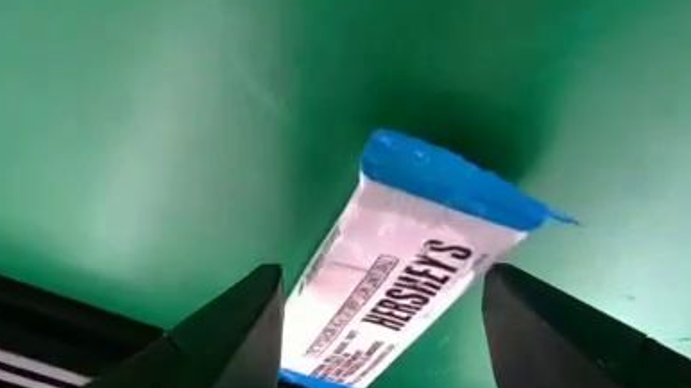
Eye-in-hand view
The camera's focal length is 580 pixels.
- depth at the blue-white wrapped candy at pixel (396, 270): 11.1 cm
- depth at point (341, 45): 8.8 cm
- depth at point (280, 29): 8.7 cm
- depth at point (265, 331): 8.7 cm
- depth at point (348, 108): 9.7 cm
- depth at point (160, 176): 11.5 cm
